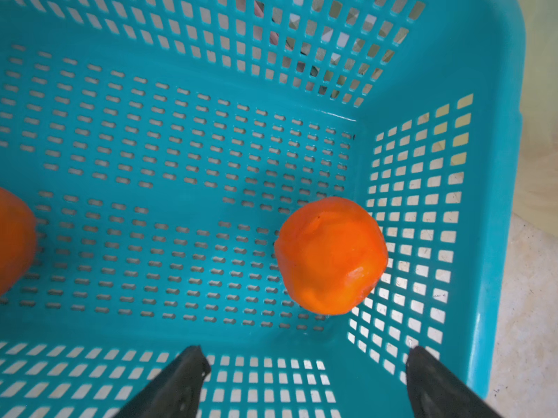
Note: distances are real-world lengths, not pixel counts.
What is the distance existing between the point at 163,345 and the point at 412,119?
235mm

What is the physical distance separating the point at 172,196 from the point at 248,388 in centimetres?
13.8

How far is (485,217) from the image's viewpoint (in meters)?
0.109

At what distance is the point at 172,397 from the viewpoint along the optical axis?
0.072 metres

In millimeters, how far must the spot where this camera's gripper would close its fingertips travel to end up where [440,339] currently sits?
87

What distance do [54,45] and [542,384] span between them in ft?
1.752

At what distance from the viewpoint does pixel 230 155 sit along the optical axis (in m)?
0.191

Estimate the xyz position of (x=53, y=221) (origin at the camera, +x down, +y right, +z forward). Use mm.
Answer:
(9, -154, 175)

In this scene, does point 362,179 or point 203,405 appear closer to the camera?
point 203,405

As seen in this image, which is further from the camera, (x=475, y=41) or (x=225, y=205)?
(x=225, y=205)

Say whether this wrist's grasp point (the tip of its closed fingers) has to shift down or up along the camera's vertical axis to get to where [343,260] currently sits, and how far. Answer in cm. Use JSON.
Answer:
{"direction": "up", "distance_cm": 2.8}

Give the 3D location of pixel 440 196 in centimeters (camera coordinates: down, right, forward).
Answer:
(-0.7, 9.7, 13.3)

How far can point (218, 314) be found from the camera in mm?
184

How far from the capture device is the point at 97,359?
0.512ft

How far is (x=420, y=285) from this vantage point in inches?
5.48

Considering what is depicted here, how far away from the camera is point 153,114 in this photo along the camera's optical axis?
18.6cm

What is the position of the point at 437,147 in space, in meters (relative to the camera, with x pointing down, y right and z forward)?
(-0.036, 0.101, 0.142)

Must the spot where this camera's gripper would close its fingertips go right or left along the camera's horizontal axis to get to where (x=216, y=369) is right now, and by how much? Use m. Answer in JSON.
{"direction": "left", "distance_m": 0.052}

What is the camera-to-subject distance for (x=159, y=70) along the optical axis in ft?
0.613

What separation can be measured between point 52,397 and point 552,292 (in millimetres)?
443

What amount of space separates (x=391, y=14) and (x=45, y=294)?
0.272 m

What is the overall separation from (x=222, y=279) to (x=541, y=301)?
0.342 meters

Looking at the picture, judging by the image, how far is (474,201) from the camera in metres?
0.115

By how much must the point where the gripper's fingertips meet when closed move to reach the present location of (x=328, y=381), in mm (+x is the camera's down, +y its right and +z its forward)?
(65, 29, 73)

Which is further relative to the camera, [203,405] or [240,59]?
[240,59]
